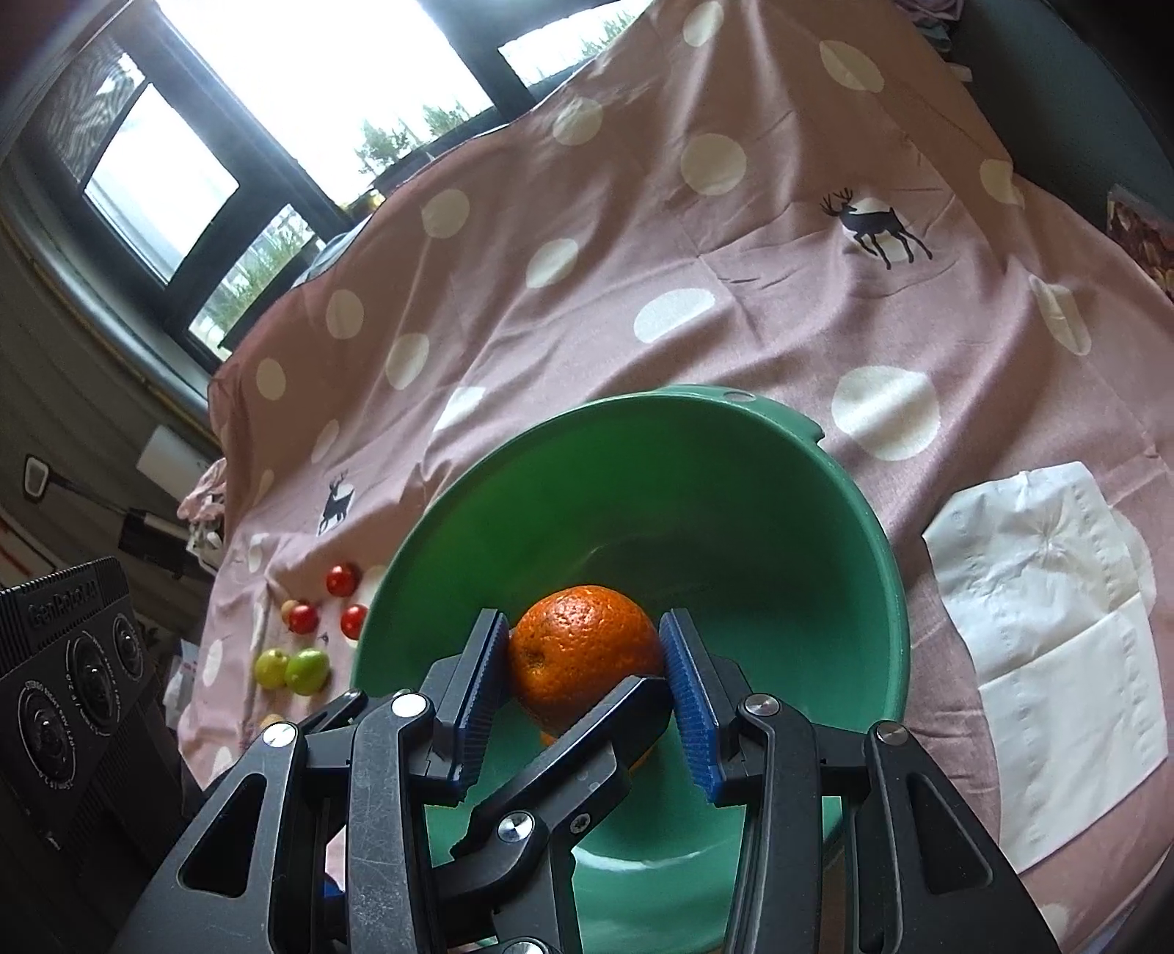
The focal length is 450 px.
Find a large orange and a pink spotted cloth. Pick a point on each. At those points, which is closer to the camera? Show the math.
Large orange: pixel (585, 637), depth ~ 10.4 cm
Pink spotted cloth: pixel (637, 236), depth ~ 38.6 cm
Compare the depths: 10.4 < 38.6
Closer: large orange
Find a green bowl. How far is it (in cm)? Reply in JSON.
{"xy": [706, 501], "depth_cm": 19.0}
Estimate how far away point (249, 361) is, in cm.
56.7
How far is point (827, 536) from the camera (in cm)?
13.5
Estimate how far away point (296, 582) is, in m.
0.372
